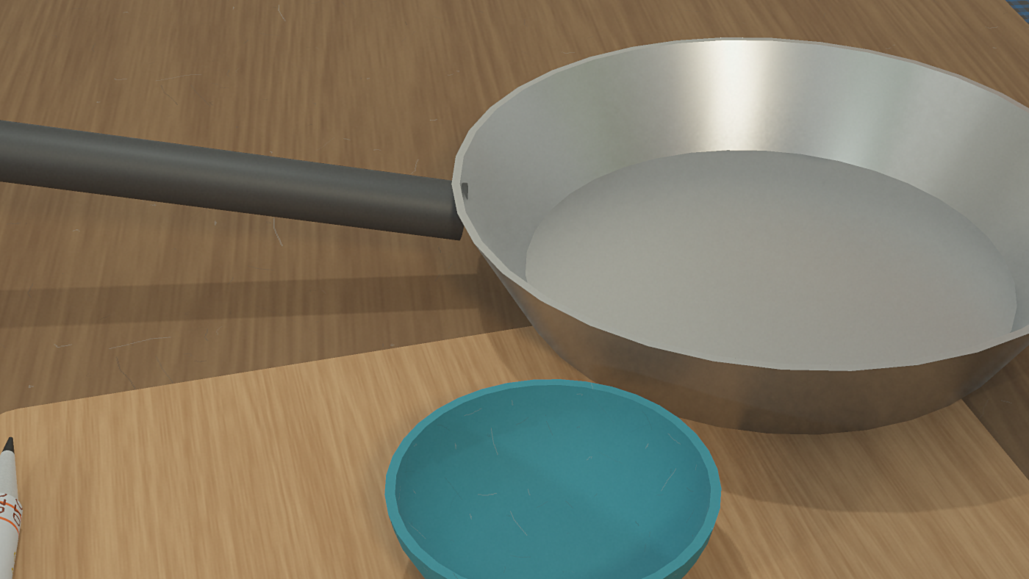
Operator: How far is the pan at [692, 222] from me, looking through this camera? (Unit: inches) Return JSON.
Robot: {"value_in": 23.8}
Operator: i need the depth for the surface at [822, 232]
(Unit: inches) Return JSON.
Robot: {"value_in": 23.5}
Operator: Is the surface at [594, 544] more remote from the camera than the surface at [772, 296]? Return JSON.
Robot: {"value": false}
